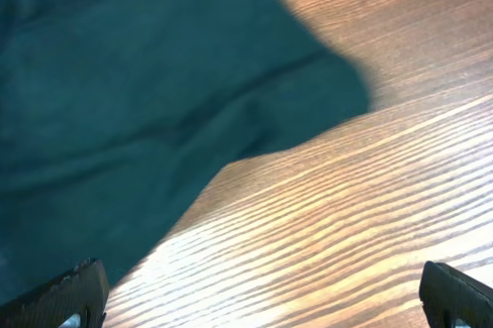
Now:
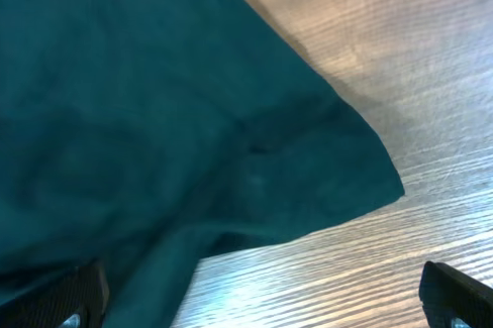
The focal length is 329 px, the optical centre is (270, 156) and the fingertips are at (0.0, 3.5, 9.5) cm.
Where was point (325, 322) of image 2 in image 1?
[317, 201]
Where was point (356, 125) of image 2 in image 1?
[332, 62]
